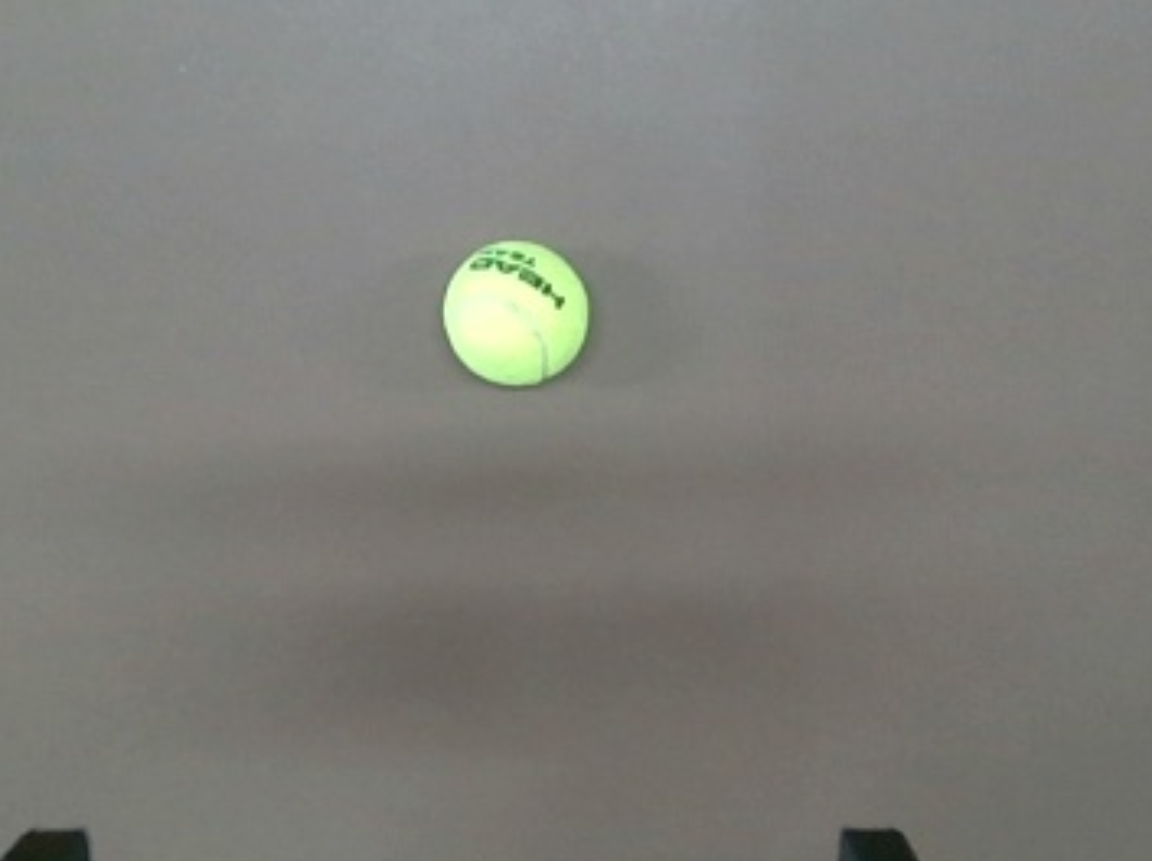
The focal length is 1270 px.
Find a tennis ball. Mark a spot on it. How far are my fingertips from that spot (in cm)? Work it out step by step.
Where the fingertips would meet: at (469, 850), depth ≈ 16.4 cm
Tennis ball: at (513, 301), depth ≈ 56.0 cm
Ahead = object depth − fingertip depth = 56.0 − 16.4 = 39.6 cm
Right of the fingertips ≈ -0.5 cm
Down from the fingertips ≈ -9.4 cm
Straight-line distance = √(ahead² + right² + down²) = √(39.6² + (-0.5)² + (-9.4)²) = 40.7 cm
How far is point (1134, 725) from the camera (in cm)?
65.0
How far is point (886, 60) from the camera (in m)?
0.593
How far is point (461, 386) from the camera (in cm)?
62.1
